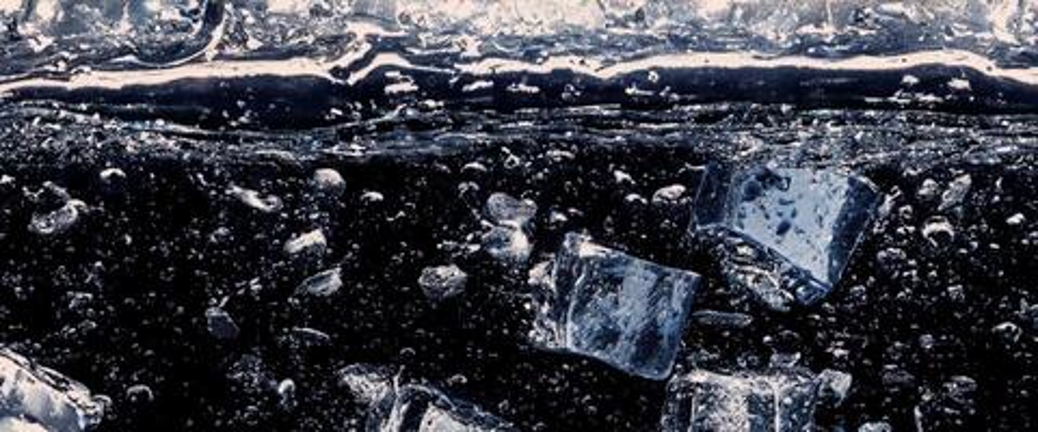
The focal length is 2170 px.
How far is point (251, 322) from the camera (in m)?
0.414
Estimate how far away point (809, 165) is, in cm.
40.8
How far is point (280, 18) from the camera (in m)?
0.406
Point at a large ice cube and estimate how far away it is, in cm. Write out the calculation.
Position in the image: (786, 227)
Endpoints: (693, 223), (863, 232)
Apparent size = √((863 − 693)² + (232 − 223)²) = 170 px
True size ≈ 3.2 cm
Distance from the camera = focal length × true size / apparent size = 2170 × 3.2 / 170 = 40.8 cm
